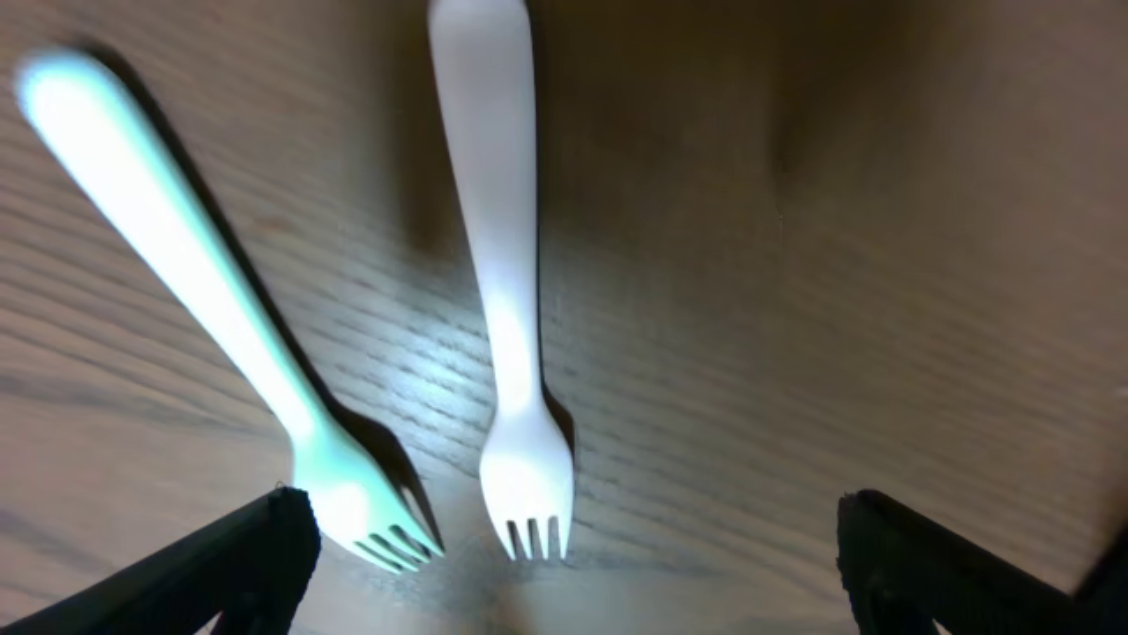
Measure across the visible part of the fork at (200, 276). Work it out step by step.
True size ≈ 16.1 cm
Edges: (41, 54), (411, 570)
Size in the image = √((411 - 41)² + (570 - 54)²) = 635 px
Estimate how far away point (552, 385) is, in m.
0.162
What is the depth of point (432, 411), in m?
0.163
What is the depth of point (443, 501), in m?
0.173
